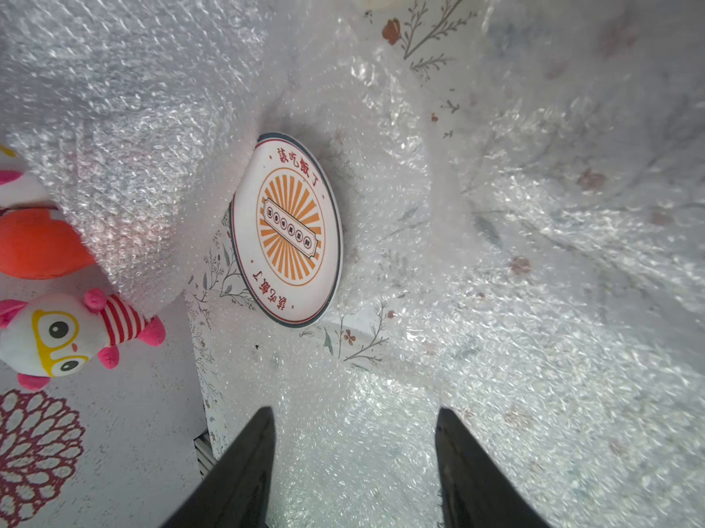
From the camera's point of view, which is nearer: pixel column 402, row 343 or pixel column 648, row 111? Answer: pixel column 648, row 111
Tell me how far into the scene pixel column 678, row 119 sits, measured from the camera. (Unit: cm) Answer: 12.6
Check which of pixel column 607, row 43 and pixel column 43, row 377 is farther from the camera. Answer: pixel column 43, row 377
